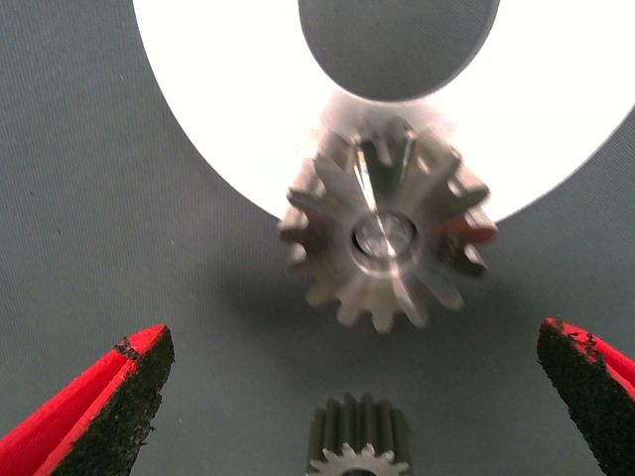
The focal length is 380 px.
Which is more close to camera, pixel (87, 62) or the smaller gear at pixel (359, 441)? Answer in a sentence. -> Out of pixel (87, 62) and the smaller gear at pixel (359, 441), closest to the camera is pixel (87, 62).
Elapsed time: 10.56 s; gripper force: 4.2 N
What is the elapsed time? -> The elapsed time is 10.56 s.
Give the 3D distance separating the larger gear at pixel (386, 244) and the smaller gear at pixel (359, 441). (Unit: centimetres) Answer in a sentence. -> Going straight from the larger gear at pixel (386, 244) to the smaller gear at pixel (359, 441) covers 9.8 centimetres.
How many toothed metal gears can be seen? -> Two gears
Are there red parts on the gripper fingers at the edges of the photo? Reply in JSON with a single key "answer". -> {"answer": "yes"}
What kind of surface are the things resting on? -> A dark grey, finely ridged surface
